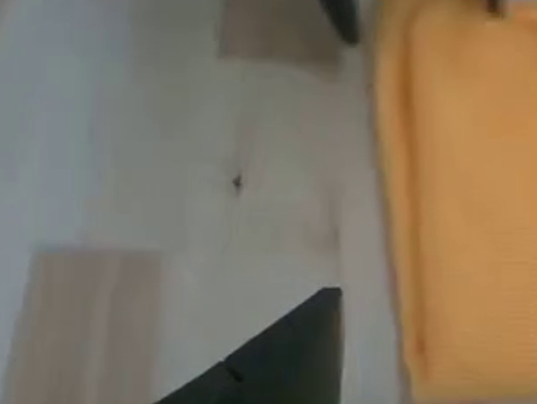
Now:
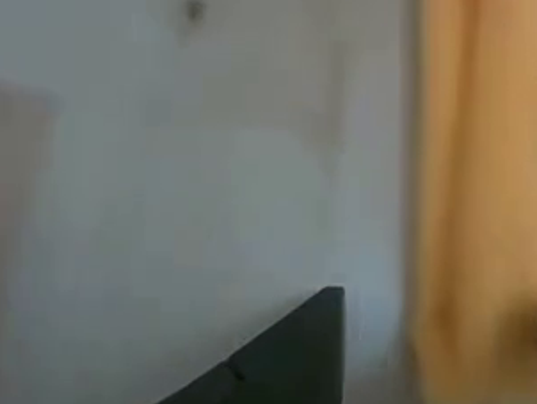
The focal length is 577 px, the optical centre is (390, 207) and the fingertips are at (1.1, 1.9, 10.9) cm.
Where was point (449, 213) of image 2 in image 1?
[415, 262]
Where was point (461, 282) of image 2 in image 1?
[428, 313]
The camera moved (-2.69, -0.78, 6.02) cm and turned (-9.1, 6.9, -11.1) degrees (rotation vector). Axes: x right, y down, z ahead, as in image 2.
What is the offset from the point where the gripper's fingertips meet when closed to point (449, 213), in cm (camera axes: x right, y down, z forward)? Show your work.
Same point in image 1: (415, 262)
Lens distortion: small
Without the rotation = (415, 262) rotated by (9.1, -6.9, 11.1) degrees = (344, 168)
Shift in x = 344 − 449 = -105 px
Pixels from centre = 344 − 390 = -46 px
Depth = (focal length × move right − pixels from centre × move ahead) / shift = (577 × (-2.69) − (-46) × 6.02) / (-105) = (-1552.13 − (-276.92)) / (-105) = -1275.21 / (-105) = 12.1 cm
Right of the camera = (x − centre x) × depth / focal length = (449 − 390) × 12.1 / 577 = 1.2 cm
Down from the camera = (y − centre y) × depth / focal length = (213 − 207) × 12.1 / 577 = 0.1 cm
Offset = (right, down, depth) − fingertips = (1.2, 0.1, 12.1) − (1.1, 1.9, 10.9) = (0.1, -1.8, 1.2) cm
Between the fingers? no
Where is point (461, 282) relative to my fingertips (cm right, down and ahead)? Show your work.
Same point in image 1: (428, 313)
Lens distortion: small
Without the rotation = (428, 313) rotated by (9.1, -6.9, 11.1) degrees = (347, 219)
Shift in x = 347 − 461 = -114 px
Pixels from centre = 347 − 390 = -43 px
Depth = (focal length × move right − pixels from centre × move ahead) / shift = (577 × (-2.69) − (-43) × 6.02) / (-114) = (-1552.13 − (-258.86)) / (-114) = -1293.27 / (-114) = 11.3 cm
Right of the camera = (x − centre x) × depth / focal length = (461 − 390) × 11.3 / 577 = 1.4 cm
Down from the camera = (y − centre y) × depth / focal length = (282 − 207) × 11.3 / 577 = 1.5 cm
Offset = (right, down, depth) − fingertips = (1.4, 1.5, 11.3) − (1.1, 1.9, 10.9) = (0.3, -0.4, 0.4) cm
Between the fingers? yes
